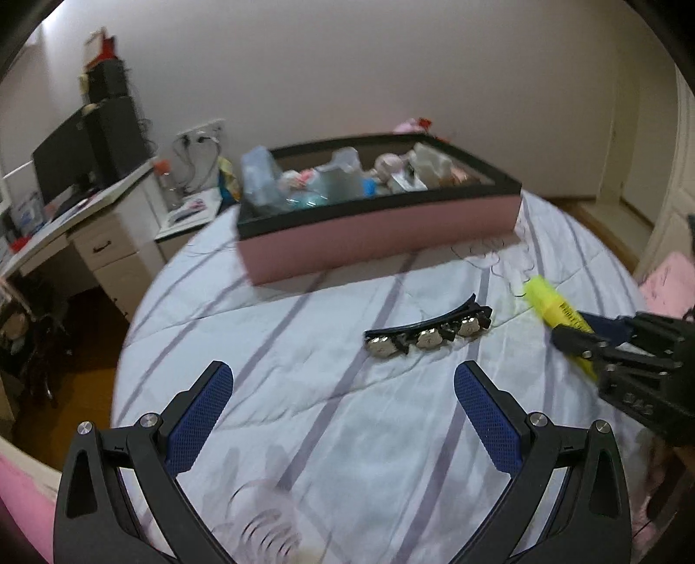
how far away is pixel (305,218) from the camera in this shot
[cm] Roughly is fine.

Pixel (305,218) lies at roughly 20 cm from the camera.

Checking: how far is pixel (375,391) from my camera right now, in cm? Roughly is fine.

From the lens, pixel (375,391) is about 14 cm away.

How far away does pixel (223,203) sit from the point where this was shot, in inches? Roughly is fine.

From where the picture was taken, pixel (223,203) is about 43 in away.

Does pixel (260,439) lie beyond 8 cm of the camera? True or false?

True.

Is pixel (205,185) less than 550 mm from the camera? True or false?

False.

